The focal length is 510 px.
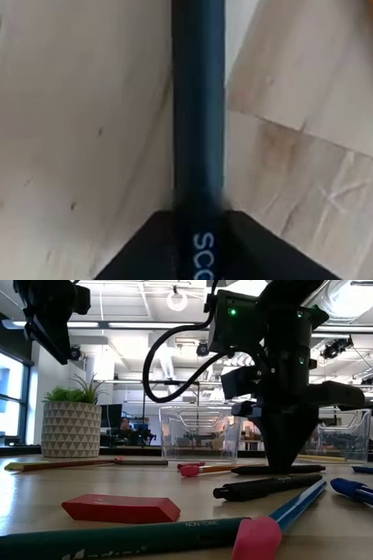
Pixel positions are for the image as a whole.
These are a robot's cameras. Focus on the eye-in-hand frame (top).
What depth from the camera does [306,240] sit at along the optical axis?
0.376 feet

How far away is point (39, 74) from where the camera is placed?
3.95 inches

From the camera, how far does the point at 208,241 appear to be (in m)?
0.103

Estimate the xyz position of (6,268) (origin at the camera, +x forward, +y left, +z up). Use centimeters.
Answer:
(10.9, 3.9, -2.8)

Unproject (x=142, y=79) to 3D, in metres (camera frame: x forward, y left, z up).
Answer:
(0.103, 0.009, 0.012)

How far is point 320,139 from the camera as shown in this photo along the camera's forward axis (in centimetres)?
10.9

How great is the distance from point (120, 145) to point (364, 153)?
0.052 m

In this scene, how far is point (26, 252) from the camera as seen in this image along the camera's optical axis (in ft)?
0.358

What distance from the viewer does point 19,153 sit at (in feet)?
0.340

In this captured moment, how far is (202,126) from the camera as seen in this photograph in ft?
0.322

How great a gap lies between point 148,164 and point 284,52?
36 millimetres

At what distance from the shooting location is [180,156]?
10.1 centimetres

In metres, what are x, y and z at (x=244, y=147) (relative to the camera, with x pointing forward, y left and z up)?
(0.108, -0.012, -0.002)

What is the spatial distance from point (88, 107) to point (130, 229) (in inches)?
1.09

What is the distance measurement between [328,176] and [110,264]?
5.5 cm

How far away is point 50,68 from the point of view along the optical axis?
3.95 inches
